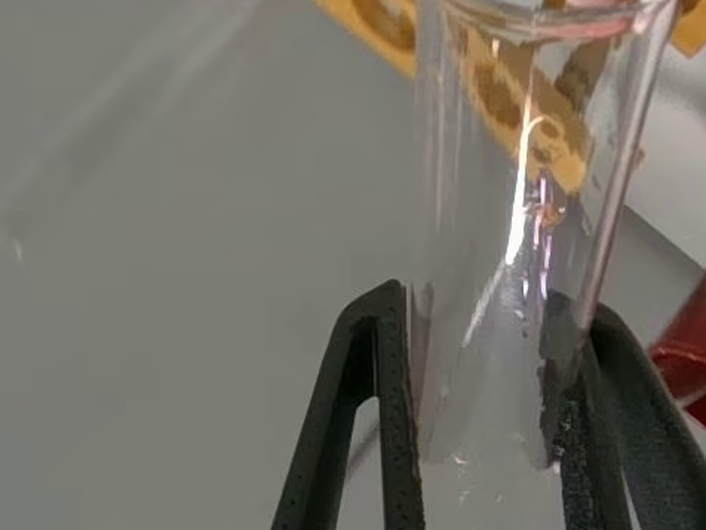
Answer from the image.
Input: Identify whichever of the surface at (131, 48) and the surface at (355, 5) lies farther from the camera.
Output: the surface at (131, 48)
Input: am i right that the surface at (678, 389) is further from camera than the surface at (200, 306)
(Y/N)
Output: N
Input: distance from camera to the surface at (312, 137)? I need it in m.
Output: ~0.459 metres
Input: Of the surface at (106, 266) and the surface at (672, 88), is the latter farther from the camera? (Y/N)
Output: N
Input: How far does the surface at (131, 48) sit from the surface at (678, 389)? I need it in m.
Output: ~0.287 metres
